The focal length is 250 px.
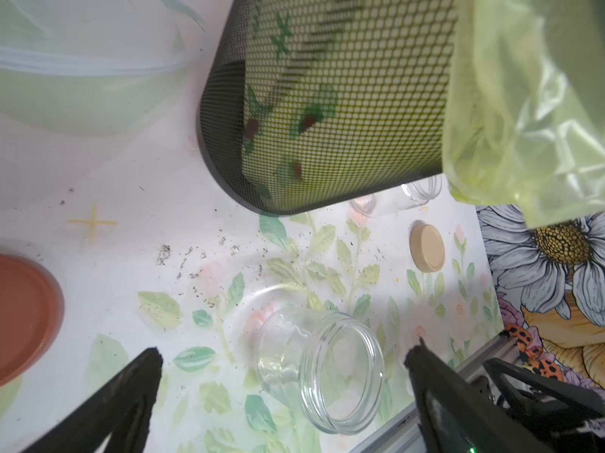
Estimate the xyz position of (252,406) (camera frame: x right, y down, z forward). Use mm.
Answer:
(-50, 167, 253)

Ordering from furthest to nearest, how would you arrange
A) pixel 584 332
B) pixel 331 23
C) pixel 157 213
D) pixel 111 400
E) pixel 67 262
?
1. pixel 584 332
2. pixel 157 213
3. pixel 67 262
4. pixel 331 23
5. pixel 111 400

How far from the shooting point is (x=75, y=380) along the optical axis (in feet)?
0.588

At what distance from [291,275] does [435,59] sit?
0.808ft

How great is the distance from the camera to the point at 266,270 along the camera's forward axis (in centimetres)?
28.8

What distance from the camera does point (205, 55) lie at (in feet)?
0.949

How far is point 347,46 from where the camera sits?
0.112 m

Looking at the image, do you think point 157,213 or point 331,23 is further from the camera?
point 157,213

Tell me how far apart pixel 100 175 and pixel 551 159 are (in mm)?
283

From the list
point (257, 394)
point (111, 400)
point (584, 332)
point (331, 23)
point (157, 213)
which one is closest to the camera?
point (111, 400)

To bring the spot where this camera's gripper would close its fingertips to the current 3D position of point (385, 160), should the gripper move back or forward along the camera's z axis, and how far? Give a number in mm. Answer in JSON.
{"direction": "forward", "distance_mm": 63}

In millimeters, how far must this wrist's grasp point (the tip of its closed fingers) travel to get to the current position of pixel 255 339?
187

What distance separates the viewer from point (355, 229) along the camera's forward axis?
0.390m

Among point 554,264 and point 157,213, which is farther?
point 554,264

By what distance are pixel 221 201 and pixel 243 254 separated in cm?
5.9

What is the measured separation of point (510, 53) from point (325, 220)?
0.286 metres

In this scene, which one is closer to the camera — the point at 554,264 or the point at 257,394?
the point at 257,394

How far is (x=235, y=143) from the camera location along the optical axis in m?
0.233

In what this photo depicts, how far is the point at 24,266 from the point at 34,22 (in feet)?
0.645

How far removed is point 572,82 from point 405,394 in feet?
1.387

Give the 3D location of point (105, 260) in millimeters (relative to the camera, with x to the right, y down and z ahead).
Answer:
(-162, 26, 201)

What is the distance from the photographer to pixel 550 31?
0.070 m

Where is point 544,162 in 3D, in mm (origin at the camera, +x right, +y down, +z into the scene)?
(78, -19, 86)

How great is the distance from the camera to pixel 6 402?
6.22 inches

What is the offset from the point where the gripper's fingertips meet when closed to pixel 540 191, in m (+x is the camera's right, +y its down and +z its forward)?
(0.088, -0.059, -0.003)

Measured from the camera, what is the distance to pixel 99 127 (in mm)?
214

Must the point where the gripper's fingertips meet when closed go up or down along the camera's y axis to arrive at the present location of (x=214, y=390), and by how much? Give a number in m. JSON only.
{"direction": "down", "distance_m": 0.094}
